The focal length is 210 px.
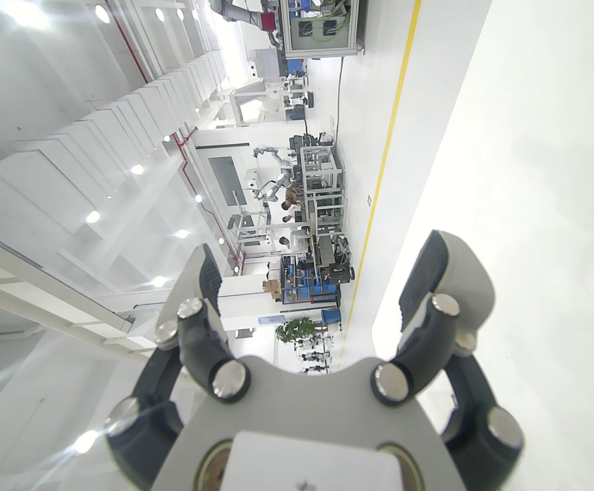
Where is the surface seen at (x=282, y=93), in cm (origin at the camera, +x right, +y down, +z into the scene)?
(-40.8, -436.8, 576.3)

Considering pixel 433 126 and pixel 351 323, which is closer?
pixel 433 126

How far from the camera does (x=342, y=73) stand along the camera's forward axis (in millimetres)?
3088

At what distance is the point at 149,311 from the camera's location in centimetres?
582.0

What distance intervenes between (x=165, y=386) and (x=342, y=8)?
322.0 cm

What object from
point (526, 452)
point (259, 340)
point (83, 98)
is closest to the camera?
point (526, 452)

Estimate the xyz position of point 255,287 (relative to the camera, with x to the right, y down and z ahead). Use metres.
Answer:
(-1.166, 1.194, 6.364)

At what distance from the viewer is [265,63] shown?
5.31 meters

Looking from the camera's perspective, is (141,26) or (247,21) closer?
(247,21)

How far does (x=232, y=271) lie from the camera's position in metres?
7.75

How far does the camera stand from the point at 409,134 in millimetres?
1587

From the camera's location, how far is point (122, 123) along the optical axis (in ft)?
13.04

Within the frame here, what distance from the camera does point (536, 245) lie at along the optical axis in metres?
0.19

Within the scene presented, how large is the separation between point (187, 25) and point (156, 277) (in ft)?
22.70

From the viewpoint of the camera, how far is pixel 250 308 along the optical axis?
605.6 centimetres

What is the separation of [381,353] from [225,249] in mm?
7680

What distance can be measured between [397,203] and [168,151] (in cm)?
628.7

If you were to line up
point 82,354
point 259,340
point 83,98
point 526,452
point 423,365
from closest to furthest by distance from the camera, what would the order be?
point 423,365 < point 526,452 < point 83,98 < point 82,354 < point 259,340

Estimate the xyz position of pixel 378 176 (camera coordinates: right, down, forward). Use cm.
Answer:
(94.0, -79.2, 230.7)

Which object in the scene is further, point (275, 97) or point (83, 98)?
point (275, 97)

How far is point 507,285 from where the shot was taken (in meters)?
0.23

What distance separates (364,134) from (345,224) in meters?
1.94

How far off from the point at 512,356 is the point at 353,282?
13.221 feet
